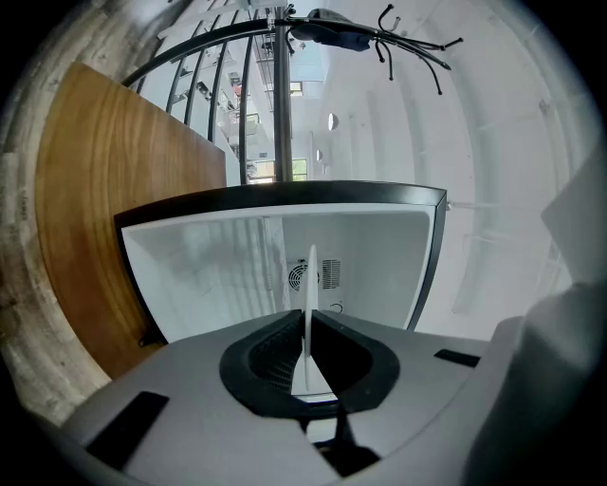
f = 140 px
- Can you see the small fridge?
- yes
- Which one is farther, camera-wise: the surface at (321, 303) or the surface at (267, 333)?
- the surface at (321, 303)
